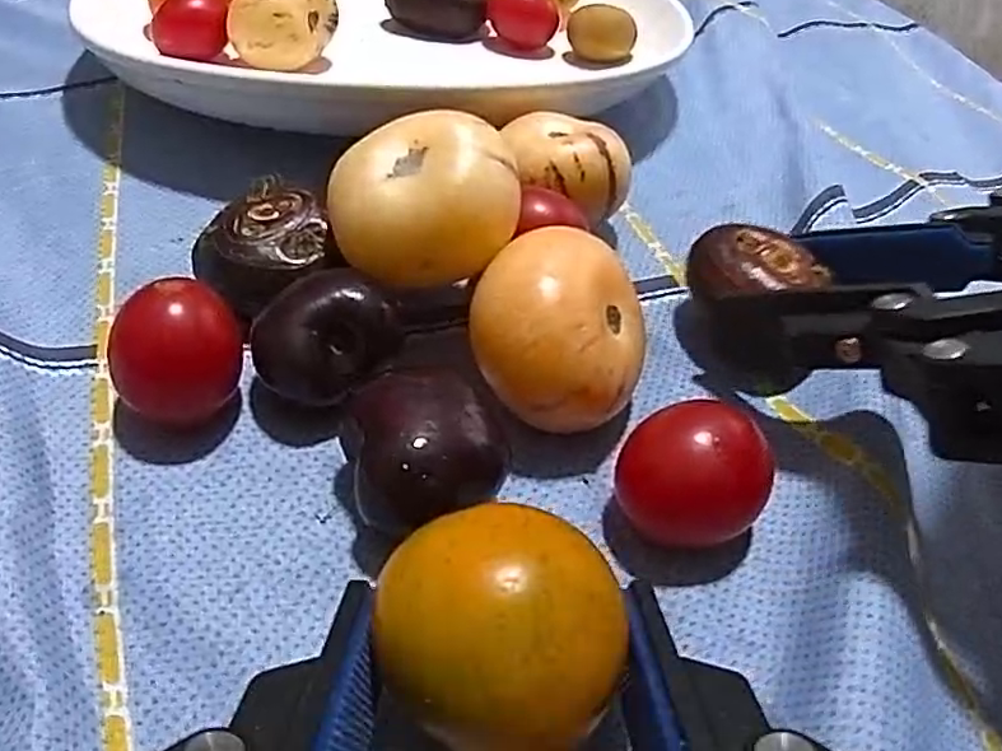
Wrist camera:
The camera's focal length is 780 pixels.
Question: Hooking the red tomato located at (x=694, y=477) and towing it rightward across the picture would take it which way, toward the centre or away from the centre?
A: away from the centre
B: toward the centre
Answer: A

Question: Of the two ends of the x-interval covering the orange tomato located at (x=495, y=605) and the red tomato located at (x=694, y=477), which, left or right, is set by the red tomato located at (x=694, y=477)?
A: right
B: left
Answer: A

